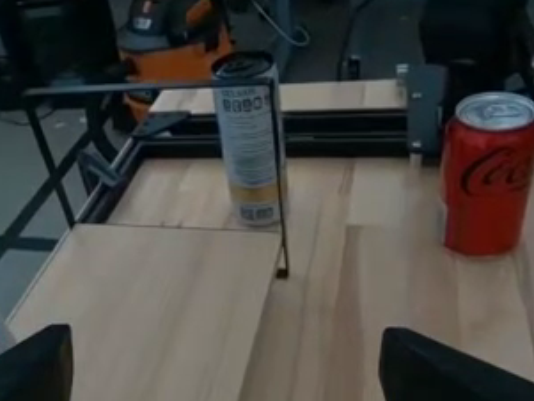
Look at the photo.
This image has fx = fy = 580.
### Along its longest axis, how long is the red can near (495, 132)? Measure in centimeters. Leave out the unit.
12.9

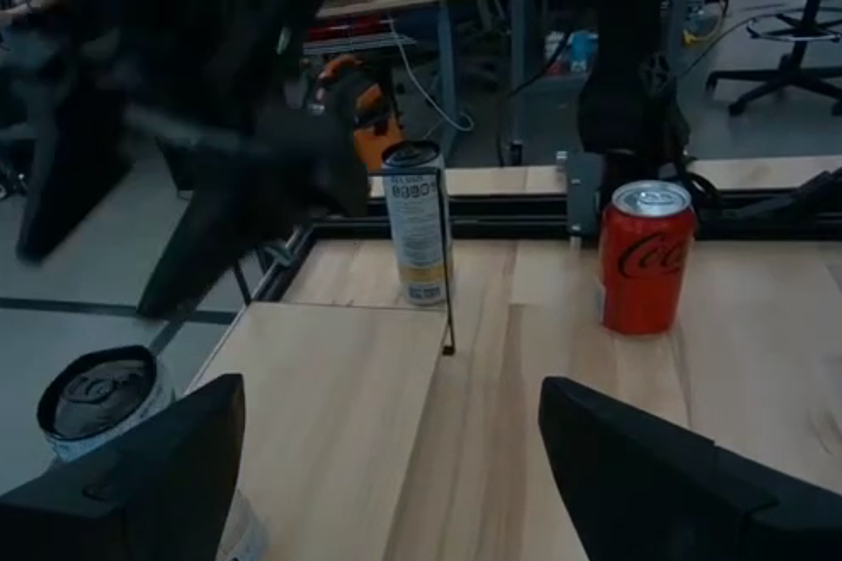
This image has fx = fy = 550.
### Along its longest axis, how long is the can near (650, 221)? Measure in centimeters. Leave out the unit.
12.8

